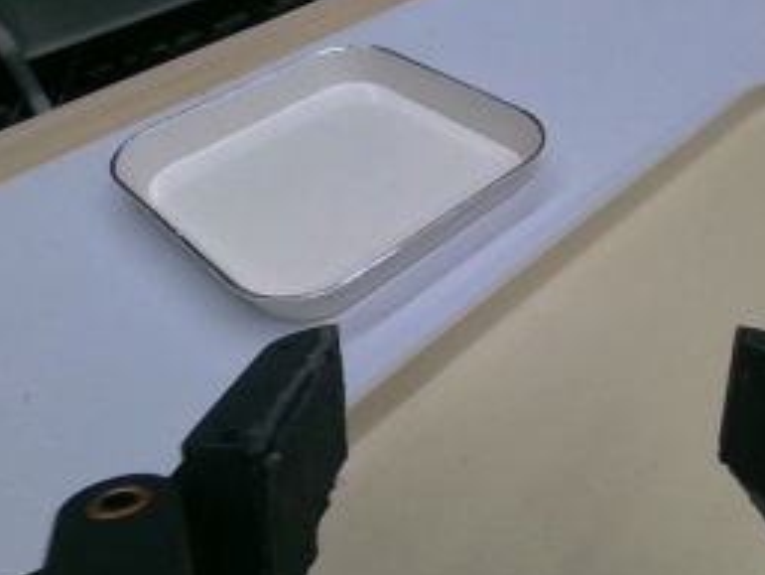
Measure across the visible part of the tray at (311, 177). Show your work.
Actual size ≈ 14.7 cm
Opposite edges: (195, 253), (450, 78)
Apparent size = √((450 − 195)² + (253 − 78)²) = 309 px
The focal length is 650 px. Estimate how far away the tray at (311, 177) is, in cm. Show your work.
Depth = focal length × actual size / apparent size = 650 × 14.7 / 309 = 30.9 cm
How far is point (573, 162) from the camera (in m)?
0.298
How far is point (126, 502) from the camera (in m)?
0.071
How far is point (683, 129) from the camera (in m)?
0.312
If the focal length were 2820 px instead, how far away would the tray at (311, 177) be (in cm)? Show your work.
Depth = focal length × actual size / apparent size = 2820 × 14.7 / 309 = 134.2 cm
